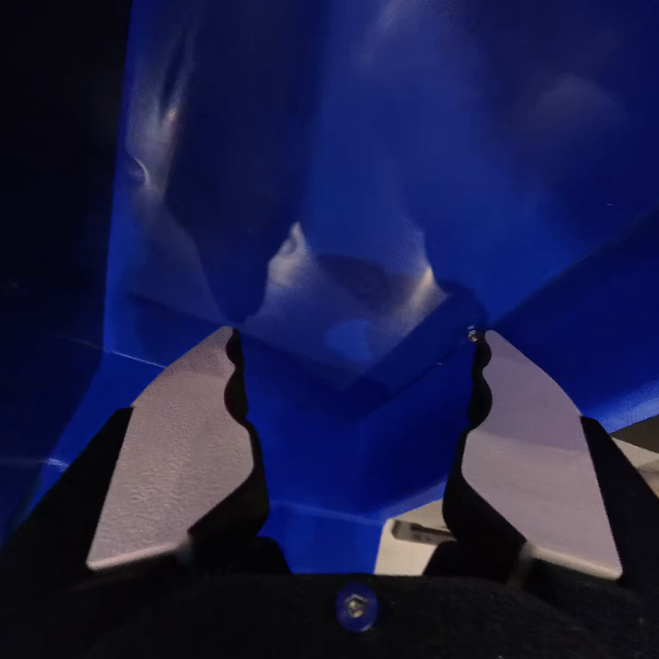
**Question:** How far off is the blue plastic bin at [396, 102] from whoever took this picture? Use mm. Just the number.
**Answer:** 88

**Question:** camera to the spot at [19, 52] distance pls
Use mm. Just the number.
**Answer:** 59

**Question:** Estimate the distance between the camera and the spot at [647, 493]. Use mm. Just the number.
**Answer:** 63

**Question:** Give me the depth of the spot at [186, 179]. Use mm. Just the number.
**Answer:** 107

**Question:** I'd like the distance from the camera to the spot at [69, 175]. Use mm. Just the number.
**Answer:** 85

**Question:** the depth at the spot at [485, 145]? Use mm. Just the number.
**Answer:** 93

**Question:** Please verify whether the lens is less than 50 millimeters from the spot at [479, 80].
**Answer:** no

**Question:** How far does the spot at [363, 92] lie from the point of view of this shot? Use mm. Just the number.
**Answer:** 87

